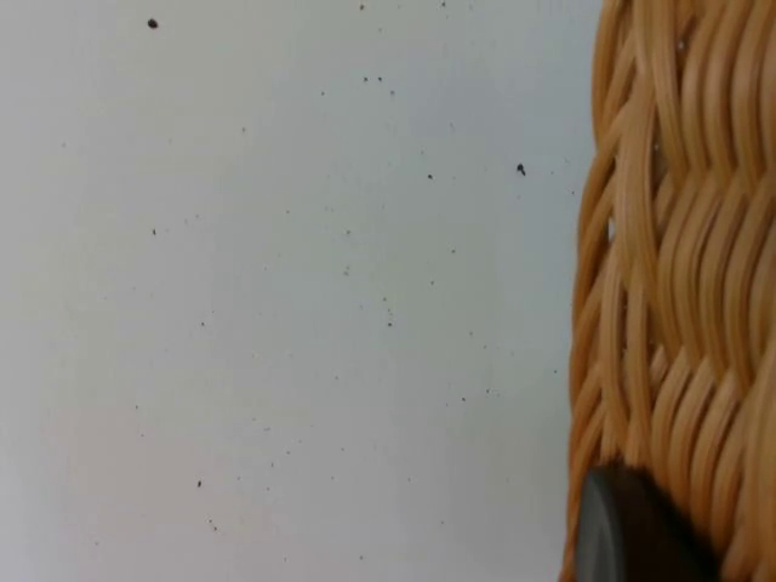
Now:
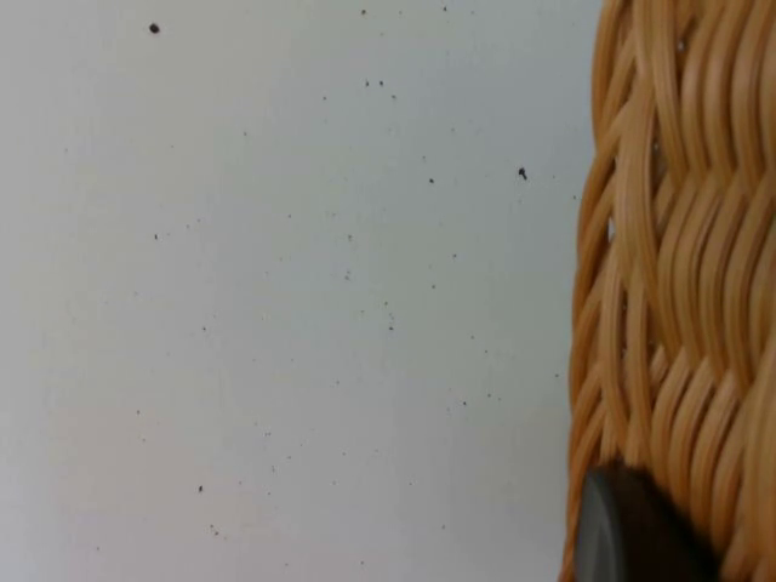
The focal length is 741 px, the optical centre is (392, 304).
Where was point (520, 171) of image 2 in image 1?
[519, 167]
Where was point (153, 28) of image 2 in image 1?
[151, 24]
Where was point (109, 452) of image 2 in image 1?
[108, 448]
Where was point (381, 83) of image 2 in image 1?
[379, 78]
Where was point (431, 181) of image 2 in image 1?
[429, 177]
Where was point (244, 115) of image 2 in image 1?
[242, 112]
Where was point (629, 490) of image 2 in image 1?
on the gripper
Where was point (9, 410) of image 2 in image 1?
[7, 405]
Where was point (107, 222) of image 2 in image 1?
[105, 218]
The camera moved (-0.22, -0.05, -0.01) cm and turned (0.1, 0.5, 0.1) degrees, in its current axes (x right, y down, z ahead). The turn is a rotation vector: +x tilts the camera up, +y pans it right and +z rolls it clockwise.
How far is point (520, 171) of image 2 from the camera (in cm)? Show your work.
Match in image 1: (519, 167)
Lens distortion: small
With the camera's turn undone = (519, 167) rotated by (-0.1, -0.5, -0.1) degrees = (512, 168)
Parallax in x = 512 − 520 = -8 px, too small to triangulate
Estimated depth ≈ 23.5 cm
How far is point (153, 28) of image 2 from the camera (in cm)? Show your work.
Match in image 1: (151, 24)
Lens distortion: small
With the camera's turn undone = (151, 24) rotated by (-0.1, -0.5, -0.1) degrees = (144, 25)
Parallax in x = 144 − 153 = -9 px, too small to triangulate
Estimated depth ≈ 19.0 cm
